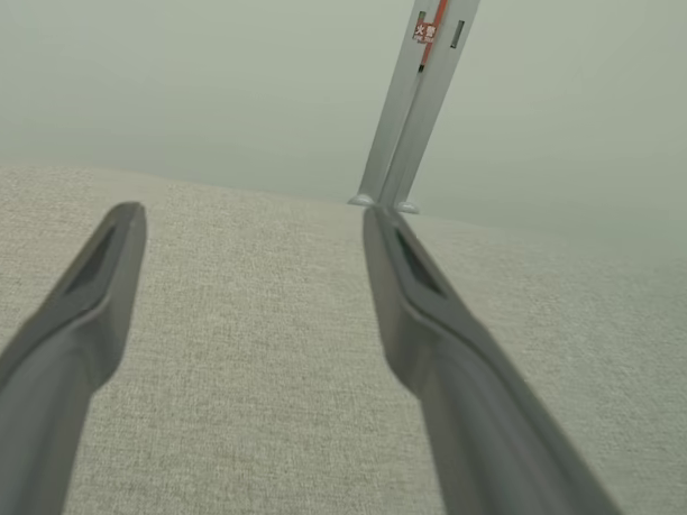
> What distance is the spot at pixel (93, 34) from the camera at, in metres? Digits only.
0.622
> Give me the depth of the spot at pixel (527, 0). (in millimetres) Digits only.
691
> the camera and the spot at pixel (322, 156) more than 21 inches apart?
yes
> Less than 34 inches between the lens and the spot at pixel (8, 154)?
yes
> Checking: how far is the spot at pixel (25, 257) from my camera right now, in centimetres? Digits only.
30.4
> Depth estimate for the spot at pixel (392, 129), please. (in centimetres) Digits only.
76.0
